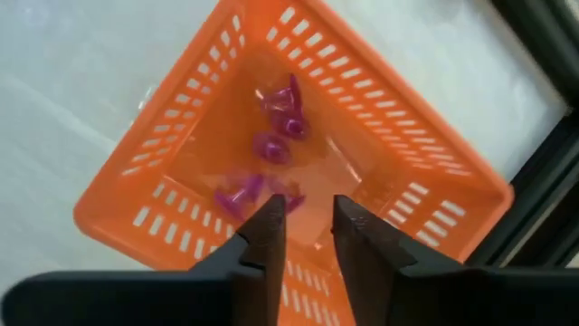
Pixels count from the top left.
Give three numbers, x, y, z, in centimetres: the position of the small purple decoration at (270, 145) relative to the camera, with axes x right, y down, z forward.
=> (-1.0, -0.9, 16.2)
